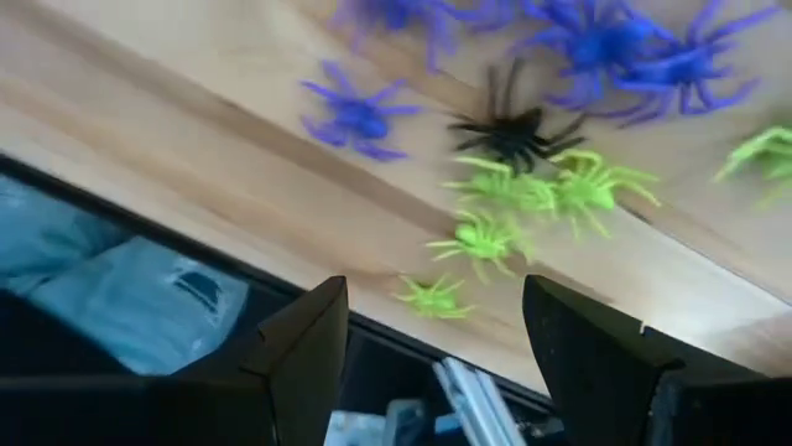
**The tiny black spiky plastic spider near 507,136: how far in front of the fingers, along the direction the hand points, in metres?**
0.008 m

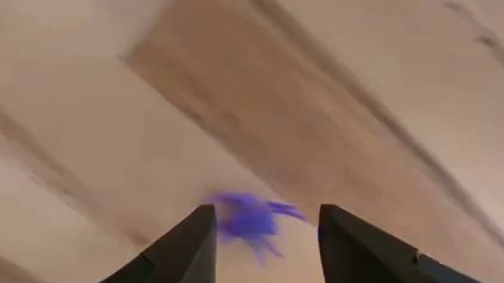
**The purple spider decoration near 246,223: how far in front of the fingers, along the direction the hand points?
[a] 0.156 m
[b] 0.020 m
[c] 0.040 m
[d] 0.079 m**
b

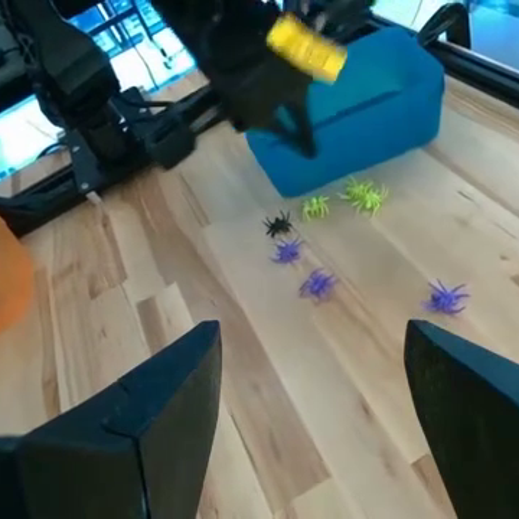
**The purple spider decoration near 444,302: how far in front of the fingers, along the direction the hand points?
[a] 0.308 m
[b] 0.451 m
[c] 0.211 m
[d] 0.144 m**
c

